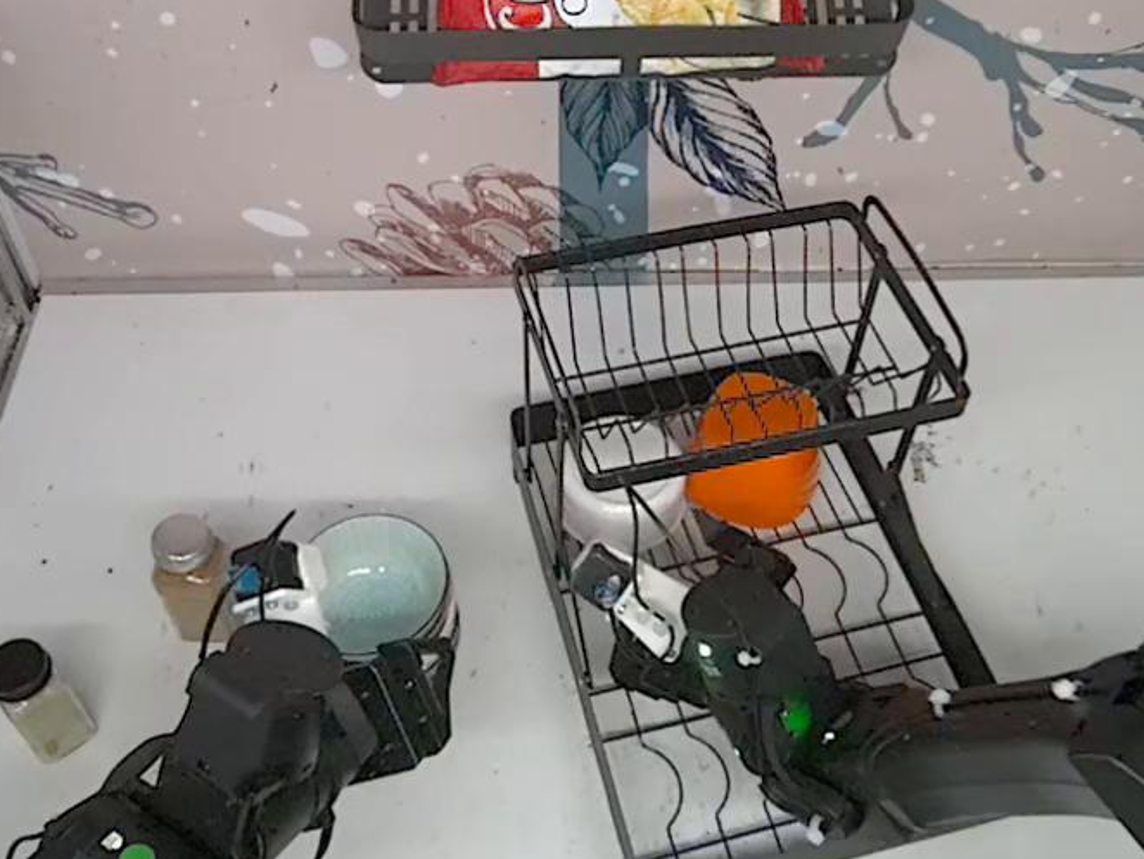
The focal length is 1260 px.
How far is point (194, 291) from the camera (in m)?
1.27
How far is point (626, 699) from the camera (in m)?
0.93
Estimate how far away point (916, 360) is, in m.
0.87
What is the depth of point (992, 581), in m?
1.03
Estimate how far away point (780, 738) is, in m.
0.72
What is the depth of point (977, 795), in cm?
61.6
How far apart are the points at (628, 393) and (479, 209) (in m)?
0.26
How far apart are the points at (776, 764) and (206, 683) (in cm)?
32.4
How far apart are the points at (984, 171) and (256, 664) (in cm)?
88.6
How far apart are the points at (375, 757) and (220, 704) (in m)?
0.15
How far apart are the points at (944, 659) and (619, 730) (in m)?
0.25
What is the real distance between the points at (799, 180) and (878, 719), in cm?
64.4
